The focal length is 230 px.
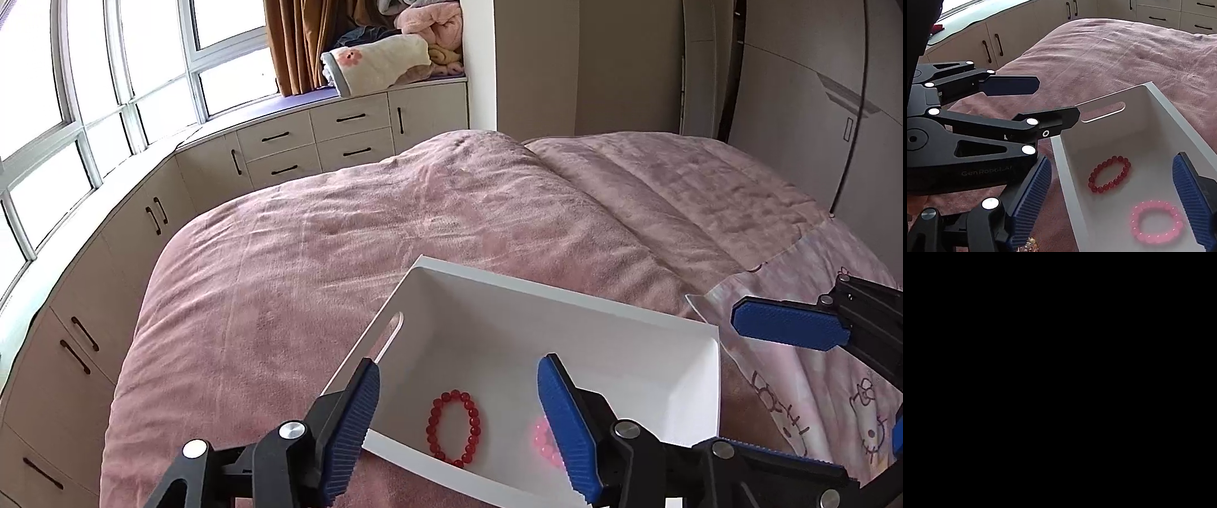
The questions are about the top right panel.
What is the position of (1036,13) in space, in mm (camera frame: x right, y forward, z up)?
(-177, 1262, 665)

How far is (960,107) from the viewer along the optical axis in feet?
1.931

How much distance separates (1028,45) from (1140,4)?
89.3cm

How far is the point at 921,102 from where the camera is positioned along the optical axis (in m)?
0.127

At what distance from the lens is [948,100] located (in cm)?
16.2

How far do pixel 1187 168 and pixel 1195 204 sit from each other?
0.85 inches

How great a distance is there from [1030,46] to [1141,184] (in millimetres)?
1186

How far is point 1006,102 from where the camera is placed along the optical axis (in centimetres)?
55.0

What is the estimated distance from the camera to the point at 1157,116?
1.115 ft

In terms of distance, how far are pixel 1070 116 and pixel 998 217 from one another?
3.96 inches

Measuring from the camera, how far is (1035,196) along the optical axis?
0.105m

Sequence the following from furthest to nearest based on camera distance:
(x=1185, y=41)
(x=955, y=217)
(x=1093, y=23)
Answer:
(x=1093, y=23) > (x=1185, y=41) > (x=955, y=217)

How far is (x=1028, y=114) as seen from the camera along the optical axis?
0.148 meters

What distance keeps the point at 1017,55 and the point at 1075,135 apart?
3.345 feet

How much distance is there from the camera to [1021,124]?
0.138 meters

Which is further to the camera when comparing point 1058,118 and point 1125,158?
point 1125,158

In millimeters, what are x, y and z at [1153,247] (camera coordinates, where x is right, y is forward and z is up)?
(112, 260, -169)

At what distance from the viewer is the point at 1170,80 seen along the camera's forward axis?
1.589 ft

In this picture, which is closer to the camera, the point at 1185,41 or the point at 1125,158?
the point at 1125,158

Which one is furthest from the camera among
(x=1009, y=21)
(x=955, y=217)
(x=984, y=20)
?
(x=1009, y=21)

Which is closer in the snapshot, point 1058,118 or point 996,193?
point 1058,118

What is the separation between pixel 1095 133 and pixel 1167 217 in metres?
0.191

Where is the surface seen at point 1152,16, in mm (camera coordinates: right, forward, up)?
(649, 1448, 813)
